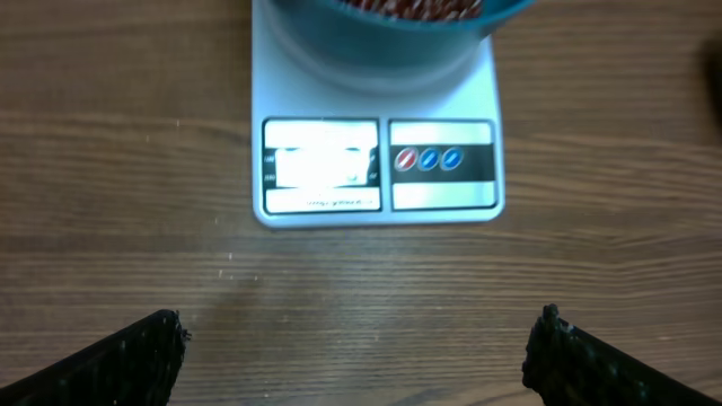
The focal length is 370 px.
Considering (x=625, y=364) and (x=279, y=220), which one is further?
(x=279, y=220)

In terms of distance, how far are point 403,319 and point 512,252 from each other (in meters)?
0.085

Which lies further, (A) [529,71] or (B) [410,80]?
(A) [529,71]

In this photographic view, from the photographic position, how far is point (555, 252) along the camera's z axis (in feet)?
0.802

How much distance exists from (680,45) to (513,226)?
0.220 m

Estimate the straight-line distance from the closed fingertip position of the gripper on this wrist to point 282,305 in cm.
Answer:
12.8

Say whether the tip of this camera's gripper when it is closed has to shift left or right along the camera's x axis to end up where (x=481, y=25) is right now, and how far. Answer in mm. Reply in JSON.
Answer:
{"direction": "right", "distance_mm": 49}

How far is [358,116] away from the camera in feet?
0.715

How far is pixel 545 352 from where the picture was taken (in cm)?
9.4

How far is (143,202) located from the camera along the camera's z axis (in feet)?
0.696

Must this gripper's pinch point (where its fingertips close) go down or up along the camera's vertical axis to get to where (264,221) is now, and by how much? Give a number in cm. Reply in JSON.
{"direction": "up", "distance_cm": 2.4}

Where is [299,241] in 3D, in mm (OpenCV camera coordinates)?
(-38, 23, 221)

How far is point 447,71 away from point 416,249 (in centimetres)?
11.1

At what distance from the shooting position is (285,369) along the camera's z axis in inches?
8.14

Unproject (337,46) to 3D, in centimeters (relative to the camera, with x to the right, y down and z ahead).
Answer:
(-1.2, -7.6, 17.6)

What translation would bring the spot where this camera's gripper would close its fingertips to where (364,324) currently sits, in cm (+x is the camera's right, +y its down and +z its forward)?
(0.2, 3.8, 12.2)

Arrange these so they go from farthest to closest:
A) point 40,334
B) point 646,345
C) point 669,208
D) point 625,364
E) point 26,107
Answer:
point 669,208 > point 646,345 > point 26,107 > point 40,334 > point 625,364

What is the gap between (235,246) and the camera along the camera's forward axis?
215mm

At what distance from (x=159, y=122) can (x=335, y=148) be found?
0.110 meters

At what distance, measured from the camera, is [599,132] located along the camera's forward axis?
26.8 cm

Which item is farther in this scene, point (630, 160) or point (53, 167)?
point (630, 160)

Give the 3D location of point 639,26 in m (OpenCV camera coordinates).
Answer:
(0.223, -0.144, 0.293)

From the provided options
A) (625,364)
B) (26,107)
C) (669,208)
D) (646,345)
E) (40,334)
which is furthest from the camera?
(669,208)

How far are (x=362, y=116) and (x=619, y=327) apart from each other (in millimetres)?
218

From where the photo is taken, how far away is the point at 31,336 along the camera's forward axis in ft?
0.628

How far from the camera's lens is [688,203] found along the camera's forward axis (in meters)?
0.267

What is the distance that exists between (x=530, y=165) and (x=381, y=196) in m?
0.114
